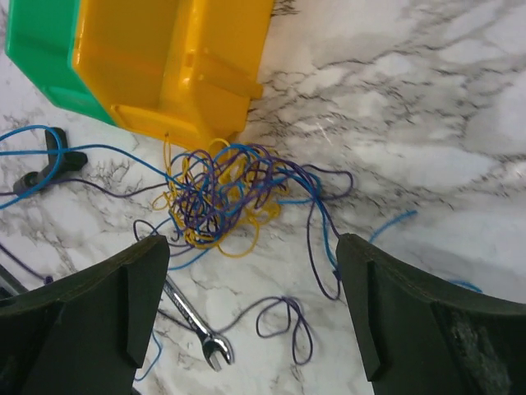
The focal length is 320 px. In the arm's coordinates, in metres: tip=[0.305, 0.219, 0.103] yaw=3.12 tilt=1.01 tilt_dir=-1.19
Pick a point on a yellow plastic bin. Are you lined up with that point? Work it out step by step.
Yellow plastic bin: at (170, 66)
Going straight down, the gripper lands at: (322, 229)
Offset right in the image ≈ -0.138 m
Offset up in the image ≈ 0.144 m
Image right, in the arm's axes = (cos(yaw), sin(yaw)) = (cos(3.12), sin(3.12)) = (-1.000, 0.022)
Image up, in the arm's axes = (-sin(yaw), cos(yaw)) = (-0.022, -1.000)
Move = offset right * image right + offset up * image up = -0.138 * (-1.000, 0.022) + 0.144 * (-0.022, -1.000) = (0.135, -0.147) m
Target = tip + move = (0.305, 0.219) + (0.135, -0.147) = (0.440, 0.072) m
Length of the move = sqrt(0.135^2 + (-0.147)^2) = 0.200 m
Lined up (within 0.02 m)? 0.200 >= 0.02, so no
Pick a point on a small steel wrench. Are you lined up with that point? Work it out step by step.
Small steel wrench: at (214, 343)
Going straight down, the gripper lands at: (322, 229)
Offset right in the image ≈ -0.098 m
Offset up in the image ≈ -0.099 m
Image right, in the arm's axes = (cos(yaw), sin(yaw)) = (cos(3.12), sin(3.12)) = (-1.000, 0.022)
Image up, in the arm's axes = (-sin(yaw), cos(yaw)) = (-0.022, -1.000)
Move = offset right * image right + offset up * image up = -0.098 * (-1.000, 0.022) + (-0.099) * (-0.022, -1.000) = (0.100, 0.097) m
Target = tip + move = (0.305, 0.219) + (0.100, 0.097) = (0.405, 0.316) m
Length of the move = sqrt(0.100^2 + 0.097^2) = 0.139 m
Lined up (within 0.02 m)? 0.139 >= 0.02, so no
